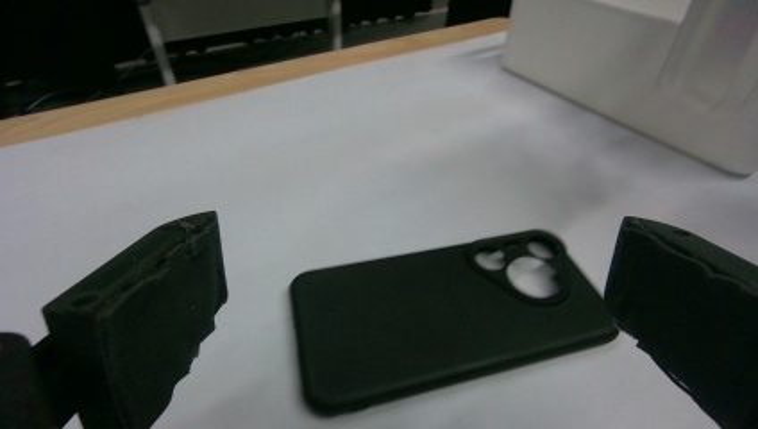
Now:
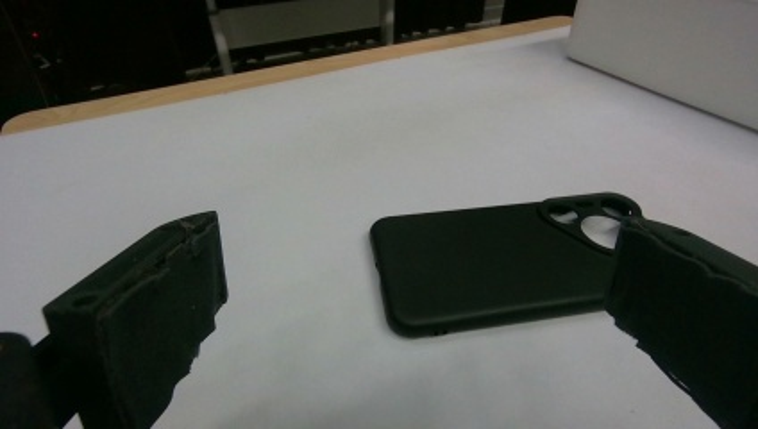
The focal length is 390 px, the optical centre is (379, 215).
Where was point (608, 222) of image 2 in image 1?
[535, 265]
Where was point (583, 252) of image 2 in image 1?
[509, 302]
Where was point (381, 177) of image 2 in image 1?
[307, 218]
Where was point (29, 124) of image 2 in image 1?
out of view
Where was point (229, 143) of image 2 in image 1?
[141, 181]
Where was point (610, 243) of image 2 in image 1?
[534, 290]
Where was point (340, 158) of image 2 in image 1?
[264, 195]
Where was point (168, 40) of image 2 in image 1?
[94, 31]
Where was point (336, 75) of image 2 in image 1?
[266, 92]
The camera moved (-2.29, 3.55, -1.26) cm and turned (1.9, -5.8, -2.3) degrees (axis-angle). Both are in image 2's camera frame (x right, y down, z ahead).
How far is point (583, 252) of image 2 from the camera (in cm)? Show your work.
Match in image 1: (509, 302)
Lens distortion: small
With the camera's turn undone = (509, 302) rotated by (-1.9, 5.8, 2.3) degrees = (552, 326)
Parallax in y = 326 - 252 = 74 px
Pixels from centre = 326 - 215 = 111 px
Depth = (focal length * move down - pixels from centre * move ahead) / parallax = (390 * 3.55 - 111 * (-1.26)) / 74 = (1384.5 - (-139.86)) / 74 = 1524.36 / 74 = 20.6 cm
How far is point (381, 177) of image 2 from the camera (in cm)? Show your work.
Match in image 1: (307, 218)
Lens distortion: small
With the camera's turn undone = (307, 218) rotated by (-1.9, 5.8, 2.3) degrees = (347, 229)
Parallax in y = 229 - 177 = 52 px
Pixels from centre = 229 - 215 = 14 px
Depth = (focal length * move down - pixels from centre * move ahead) / parallax = (390 * 3.55 - 14 * (-1.26)) / 52 = (1384.5 - (-17.64)) / 52 = 1402.14 / 52 = 27.0 cm
